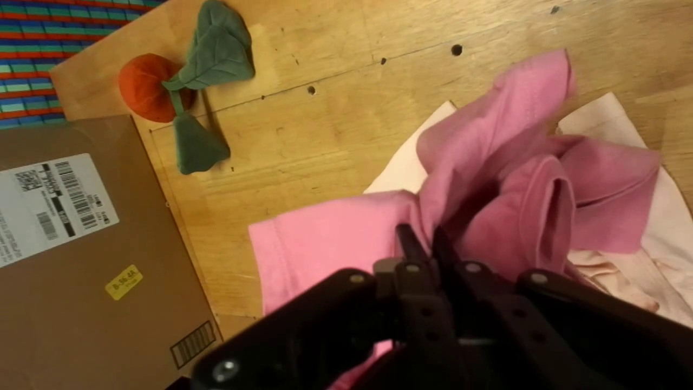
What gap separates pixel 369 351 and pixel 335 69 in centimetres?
33.9

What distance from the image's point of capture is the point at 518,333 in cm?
9.0

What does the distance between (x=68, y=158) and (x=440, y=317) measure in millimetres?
568

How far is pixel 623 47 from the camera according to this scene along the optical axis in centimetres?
29.0

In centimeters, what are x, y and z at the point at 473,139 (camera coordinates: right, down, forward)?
(5.4, -2.5, 17.2)

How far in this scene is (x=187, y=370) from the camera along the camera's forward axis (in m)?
0.598

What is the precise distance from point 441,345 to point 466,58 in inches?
12.35

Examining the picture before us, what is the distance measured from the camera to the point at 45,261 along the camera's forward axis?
47.2cm

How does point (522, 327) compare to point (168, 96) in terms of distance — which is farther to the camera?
point (168, 96)

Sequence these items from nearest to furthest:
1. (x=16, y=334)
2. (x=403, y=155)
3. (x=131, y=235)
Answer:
(x=403, y=155)
(x=16, y=334)
(x=131, y=235)

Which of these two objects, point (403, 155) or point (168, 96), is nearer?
point (403, 155)

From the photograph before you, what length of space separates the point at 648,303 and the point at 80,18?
1.210 meters

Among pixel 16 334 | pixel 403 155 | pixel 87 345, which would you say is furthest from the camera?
pixel 87 345

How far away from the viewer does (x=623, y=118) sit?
0.294m

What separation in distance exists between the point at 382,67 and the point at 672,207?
26.1 cm

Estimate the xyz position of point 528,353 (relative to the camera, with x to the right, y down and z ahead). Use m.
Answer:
(0.037, 0.032, 0.082)

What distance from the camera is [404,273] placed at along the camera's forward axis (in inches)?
4.90

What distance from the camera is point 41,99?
0.875m

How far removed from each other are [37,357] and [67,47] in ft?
2.544

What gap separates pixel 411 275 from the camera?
0.407 ft

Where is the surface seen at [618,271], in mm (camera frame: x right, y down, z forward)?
(206, 57, 303)

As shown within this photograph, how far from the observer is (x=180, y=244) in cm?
62.7
